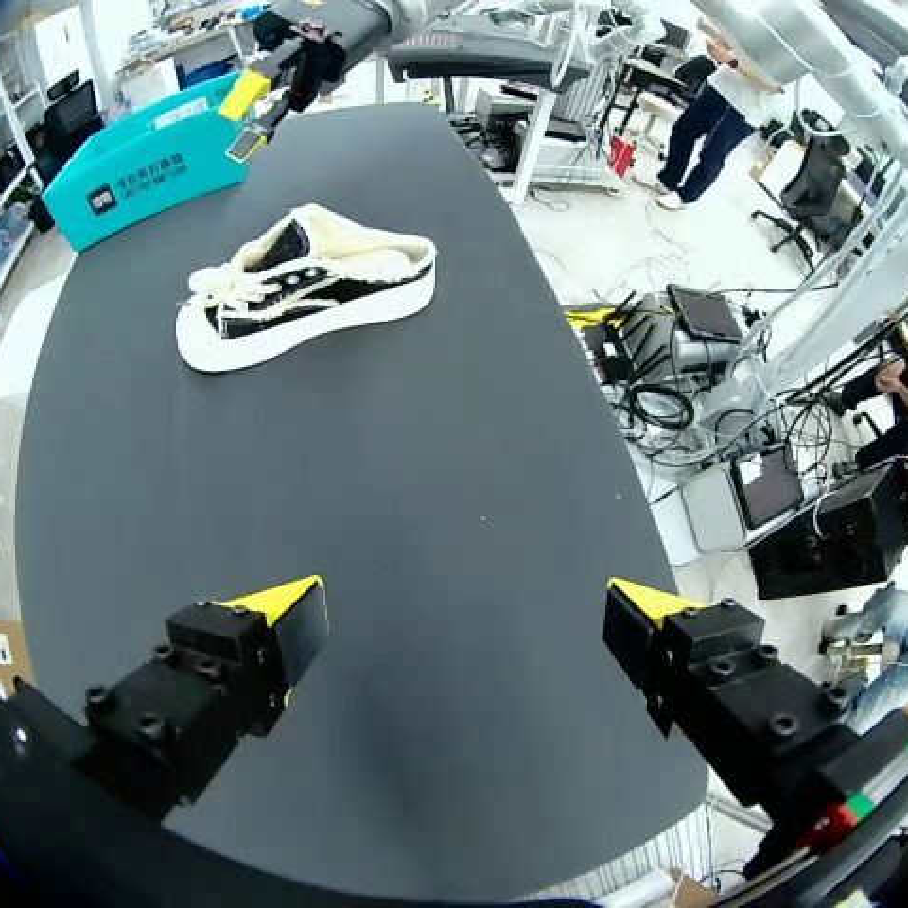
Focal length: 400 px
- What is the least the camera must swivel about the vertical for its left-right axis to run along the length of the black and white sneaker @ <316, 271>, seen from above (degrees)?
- 22 deg
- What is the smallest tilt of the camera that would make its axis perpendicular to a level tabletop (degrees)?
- 20 deg
